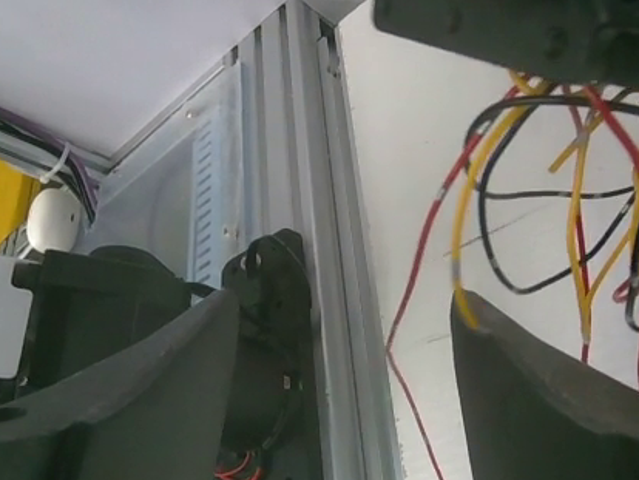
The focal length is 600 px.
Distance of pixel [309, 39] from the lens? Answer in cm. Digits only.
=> 46.2
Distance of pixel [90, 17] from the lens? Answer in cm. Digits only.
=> 48.7
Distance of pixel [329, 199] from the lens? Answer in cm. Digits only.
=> 37.1
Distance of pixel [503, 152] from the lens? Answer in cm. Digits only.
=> 28.9
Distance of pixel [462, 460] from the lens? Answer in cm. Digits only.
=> 25.4
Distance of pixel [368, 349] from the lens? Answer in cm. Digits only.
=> 31.2
